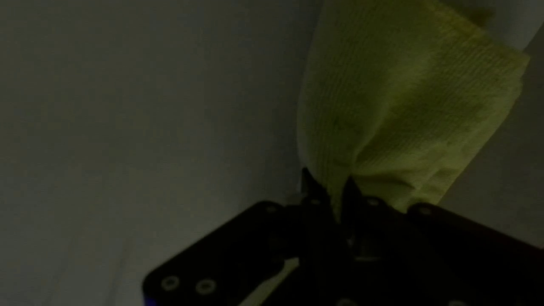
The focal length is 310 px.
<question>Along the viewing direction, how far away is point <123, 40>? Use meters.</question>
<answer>0.138</answer>
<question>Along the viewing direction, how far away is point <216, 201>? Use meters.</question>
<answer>0.192</answer>
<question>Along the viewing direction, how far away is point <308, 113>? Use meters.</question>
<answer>0.149</answer>
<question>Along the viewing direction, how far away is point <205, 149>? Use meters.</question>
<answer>0.172</answer>
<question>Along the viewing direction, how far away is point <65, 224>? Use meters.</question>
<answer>0.181</answer>
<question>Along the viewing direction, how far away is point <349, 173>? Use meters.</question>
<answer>0.150</answer>
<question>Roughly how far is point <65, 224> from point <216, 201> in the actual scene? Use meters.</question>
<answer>0.087</answer>
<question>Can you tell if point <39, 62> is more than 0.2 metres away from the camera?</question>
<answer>no</answer>
